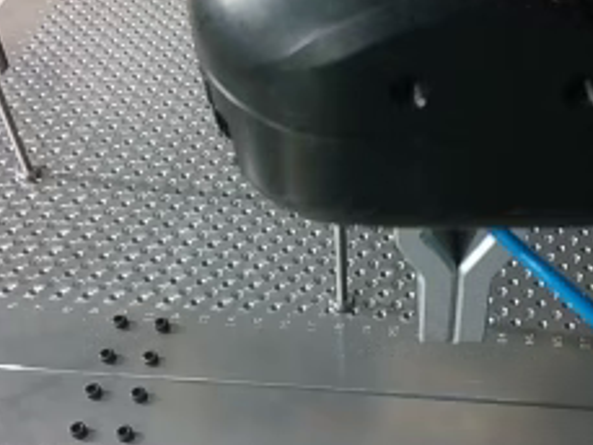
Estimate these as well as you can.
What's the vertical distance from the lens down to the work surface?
It's 17.8 inches up.
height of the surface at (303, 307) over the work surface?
It's 0.0 inches up.
